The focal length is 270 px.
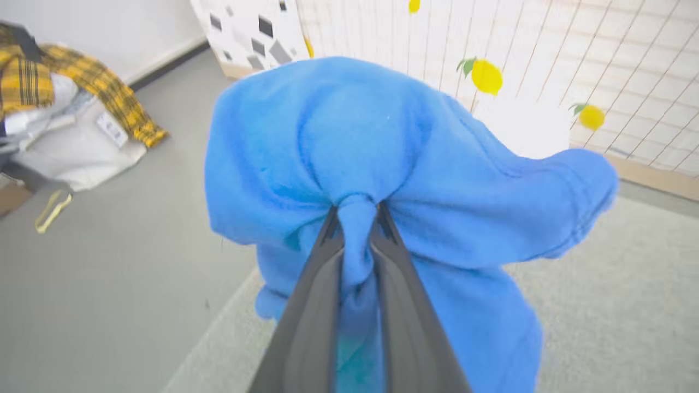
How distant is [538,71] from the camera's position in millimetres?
602

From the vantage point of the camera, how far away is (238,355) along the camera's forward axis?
211 millimetres

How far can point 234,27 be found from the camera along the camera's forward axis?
3.267 feet

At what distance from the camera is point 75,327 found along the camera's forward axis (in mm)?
622

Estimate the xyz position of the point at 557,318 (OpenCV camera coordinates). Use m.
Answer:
(0.151, 0.096, 0.184)

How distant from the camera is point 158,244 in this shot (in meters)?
0.75

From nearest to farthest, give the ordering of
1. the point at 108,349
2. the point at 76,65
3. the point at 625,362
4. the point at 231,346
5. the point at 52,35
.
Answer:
the point at 625,362 → the point at 231,346 → the point at 108,349 → the point at 76,65 → the point at 52,35

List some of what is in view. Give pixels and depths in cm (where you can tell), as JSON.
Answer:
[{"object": "yellow plaid cloth", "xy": [82, 77], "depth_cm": 80.3}, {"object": "garment", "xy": [383, 141]}]

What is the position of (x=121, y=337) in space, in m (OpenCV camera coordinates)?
(-0.525, 0.355, 0.594)

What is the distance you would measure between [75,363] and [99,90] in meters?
0.79

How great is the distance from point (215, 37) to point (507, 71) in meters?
1.09

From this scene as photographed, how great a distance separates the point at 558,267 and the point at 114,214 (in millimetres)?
1121

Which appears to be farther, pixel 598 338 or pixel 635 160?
pixel 635 160

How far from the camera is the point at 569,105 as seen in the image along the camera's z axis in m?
0.61

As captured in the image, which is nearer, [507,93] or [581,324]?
[581,324]

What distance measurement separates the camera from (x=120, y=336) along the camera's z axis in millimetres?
596

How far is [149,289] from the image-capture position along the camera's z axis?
0.66 m

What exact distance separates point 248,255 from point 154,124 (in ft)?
2.42
